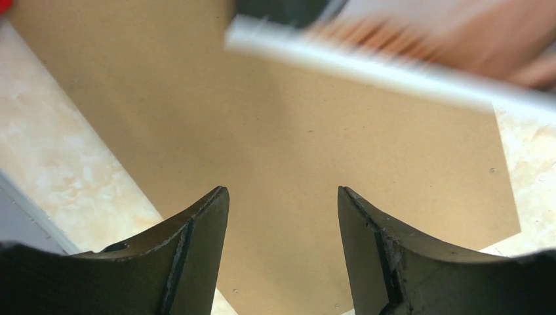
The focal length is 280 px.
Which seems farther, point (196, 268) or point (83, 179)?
point (83, 179)

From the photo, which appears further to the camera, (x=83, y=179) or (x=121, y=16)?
(x=83, y=179)

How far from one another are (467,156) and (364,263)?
0.720 ft

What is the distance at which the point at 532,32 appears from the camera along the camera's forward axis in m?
0.23

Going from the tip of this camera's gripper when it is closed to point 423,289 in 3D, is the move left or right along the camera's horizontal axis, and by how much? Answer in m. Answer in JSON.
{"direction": "right", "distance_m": 0.029}

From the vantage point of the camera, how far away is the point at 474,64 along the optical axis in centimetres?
23.5

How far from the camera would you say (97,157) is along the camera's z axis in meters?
0.23

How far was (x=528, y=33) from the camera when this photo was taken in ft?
0.76

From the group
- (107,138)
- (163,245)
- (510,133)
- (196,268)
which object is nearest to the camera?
(163,245)

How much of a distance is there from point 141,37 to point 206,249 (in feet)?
0.57

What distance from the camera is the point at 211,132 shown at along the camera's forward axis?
0.23m

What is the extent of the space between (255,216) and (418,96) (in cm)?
17.7

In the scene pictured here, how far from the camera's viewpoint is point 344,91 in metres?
0.23

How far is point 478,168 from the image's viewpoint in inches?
10.51

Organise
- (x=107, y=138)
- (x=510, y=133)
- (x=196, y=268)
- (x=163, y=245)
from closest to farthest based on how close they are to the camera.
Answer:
1. (x=163, y=245)
2. (x=196, y=268)
3. (x=107, y=138)
4. (x=510, y=133)

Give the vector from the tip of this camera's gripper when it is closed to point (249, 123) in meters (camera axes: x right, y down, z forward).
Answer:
(-0.027, -0.048, 0.084)

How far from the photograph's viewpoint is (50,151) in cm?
22.6

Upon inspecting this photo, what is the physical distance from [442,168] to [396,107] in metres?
0.08

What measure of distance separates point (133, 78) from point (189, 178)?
0.294 feet

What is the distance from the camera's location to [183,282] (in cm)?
8.4

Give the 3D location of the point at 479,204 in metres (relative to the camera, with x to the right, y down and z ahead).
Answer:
(0.197, 0.047, 0.280)

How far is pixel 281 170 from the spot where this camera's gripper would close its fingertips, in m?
0.10

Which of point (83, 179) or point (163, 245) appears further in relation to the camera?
point (83, 179)

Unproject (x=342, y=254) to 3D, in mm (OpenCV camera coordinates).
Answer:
(60, 98, 285)

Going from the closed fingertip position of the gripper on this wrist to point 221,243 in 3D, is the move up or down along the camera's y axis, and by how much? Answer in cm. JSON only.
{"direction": "down", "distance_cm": 2.1}

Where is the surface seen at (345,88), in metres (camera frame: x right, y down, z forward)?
(0.052, -0.056, 0.231)

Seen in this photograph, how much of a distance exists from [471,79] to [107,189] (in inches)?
12.79
